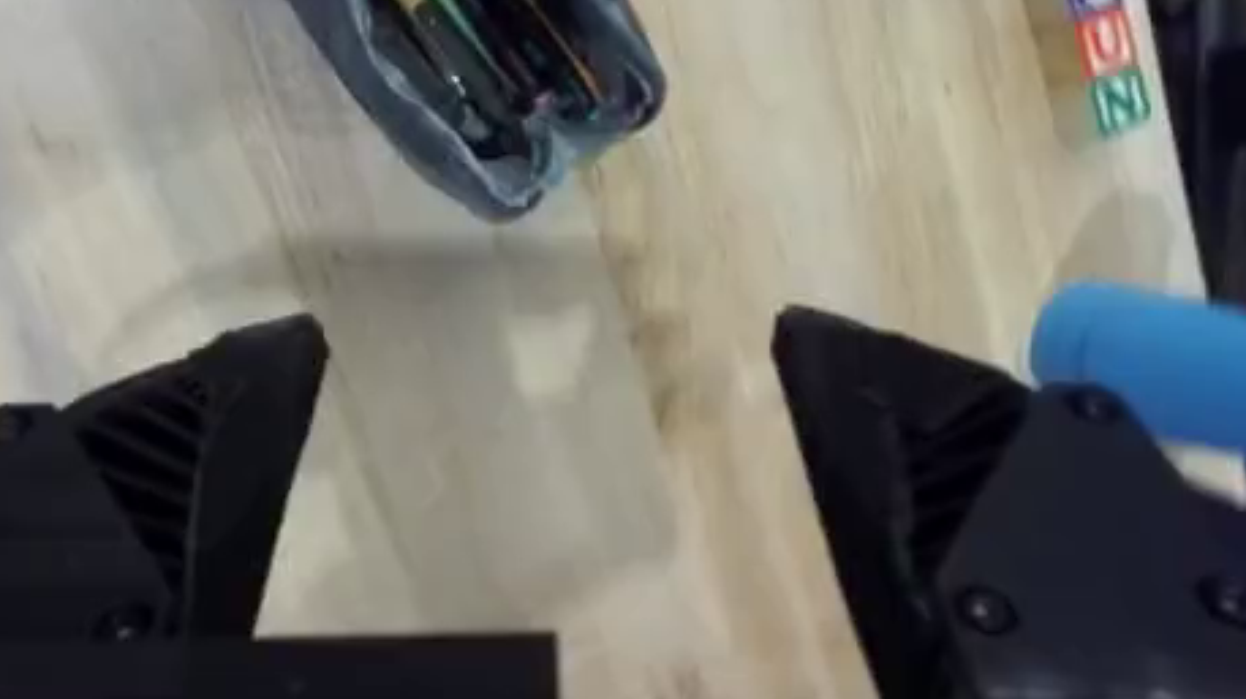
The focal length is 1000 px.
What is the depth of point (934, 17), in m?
0.487
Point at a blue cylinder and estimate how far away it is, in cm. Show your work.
Pixel: (1211, 376)
Endpoints: (1201, 446), (1237, 306)
Size in the image = √((1237 − 1201)² + (446 − 306)²) = 145 px
Real size ≈ 6.4 cm
Distance from the camera = focal length × real size / size in the image = 1000 × 6.4 / 145 = 44.1 cm
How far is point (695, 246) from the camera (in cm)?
47.2
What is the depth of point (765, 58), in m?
0.470
